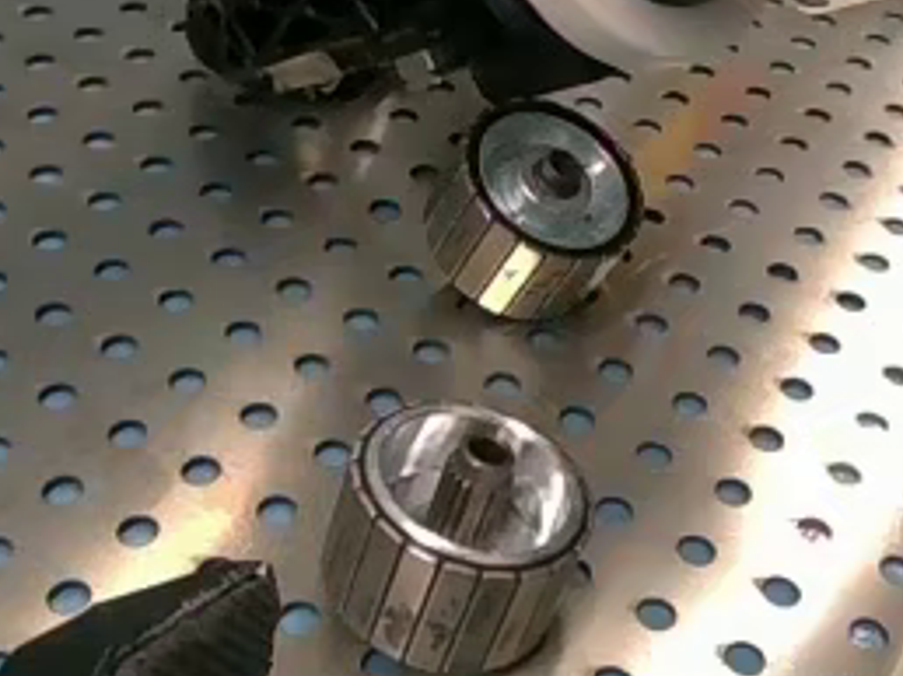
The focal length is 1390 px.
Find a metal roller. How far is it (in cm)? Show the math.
Position in the image: (460, 523)
Edge pixels: (413, 668), (493, 414)
Apparent span = √((493 - 413)² + (668 - 414)²) = 266 px
True span ≈ 4.2 cm
Depth = focal length × true span / apparent span = 1390 × 4.2 / 266 = 21.9 cm
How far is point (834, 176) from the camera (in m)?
0.330
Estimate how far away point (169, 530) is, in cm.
22.9
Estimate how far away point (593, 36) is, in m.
0.239
